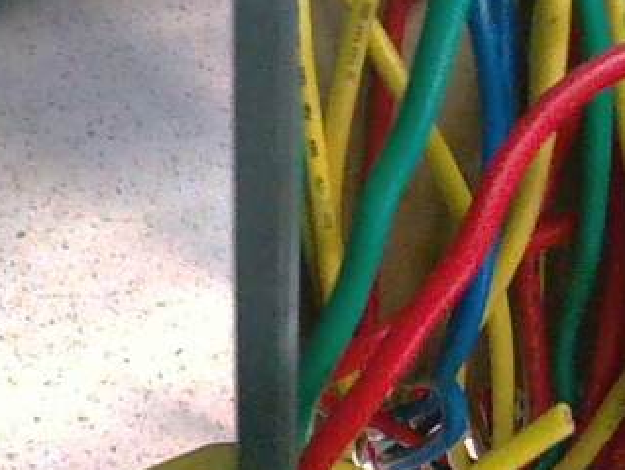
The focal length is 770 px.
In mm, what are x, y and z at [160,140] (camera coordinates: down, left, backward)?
(-55, 90, -443)

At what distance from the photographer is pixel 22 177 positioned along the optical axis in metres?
0.381

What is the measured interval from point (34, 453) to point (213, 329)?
12.4 centimetres

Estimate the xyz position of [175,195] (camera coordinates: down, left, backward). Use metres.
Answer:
(-0.023, 0.080, -0.445)

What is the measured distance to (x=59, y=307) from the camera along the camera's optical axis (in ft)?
1.261

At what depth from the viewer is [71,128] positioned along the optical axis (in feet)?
1.327

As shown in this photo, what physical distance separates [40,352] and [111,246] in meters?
0.069

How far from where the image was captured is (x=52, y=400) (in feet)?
1.230

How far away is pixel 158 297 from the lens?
42.6 centimetres

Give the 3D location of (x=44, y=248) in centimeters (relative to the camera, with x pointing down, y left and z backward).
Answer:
(0.7, 13.8, -38.4)

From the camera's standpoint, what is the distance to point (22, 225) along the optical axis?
37.7cm

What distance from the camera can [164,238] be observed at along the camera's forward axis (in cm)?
43.5

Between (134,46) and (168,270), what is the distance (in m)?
0.133

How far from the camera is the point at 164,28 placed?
457mm

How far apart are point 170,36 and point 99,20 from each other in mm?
48

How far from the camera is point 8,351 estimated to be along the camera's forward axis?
1.192 ft

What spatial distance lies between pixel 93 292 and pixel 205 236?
8.2 centimetres
